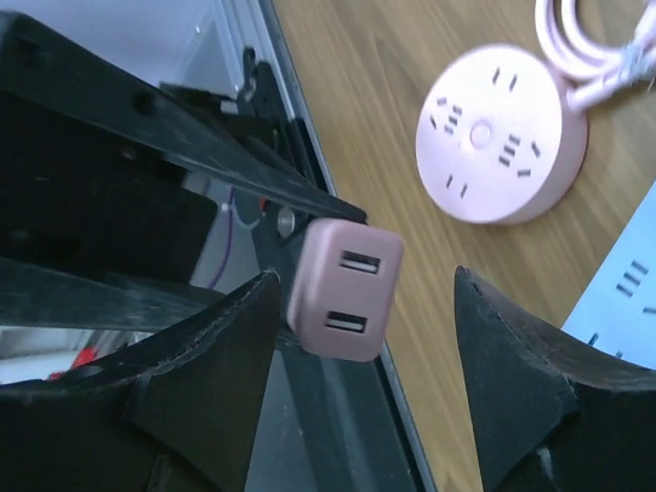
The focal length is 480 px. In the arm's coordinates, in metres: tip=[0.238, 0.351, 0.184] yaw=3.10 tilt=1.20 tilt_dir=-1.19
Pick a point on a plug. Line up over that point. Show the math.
Plug: pixel (349, 263)
Where the gripper would land: (366, 279)
Gap right in the image ~ -0.003 m
Gap up in the image ~ 0.005 m
Image right, in the arm's axes = (cos(yaw), sin(yaw)) = (cos(3.10), sin(3.10)) = (-0.999, 0.042)
Image up, in the arm's axes = (-sin(yaw), cos(yaw)) = (-0.042, -0.999)
Move = gap right * image right + gap up * image up = -0.003 * (-0.999, 0.042) + 0.005 * (-0.042, -0.999) = (0.003, -0.005) m
New position = tip + move = (0.238, 0.351) + (0.003, -0.005) = (0.241, 0.346) m
Length of the move = sqrt(0.003**2 + (-0.005)**2) = 0.006 m
Lined up to begin with (within 0.02 m)? 0.006 < 0.02, so yes
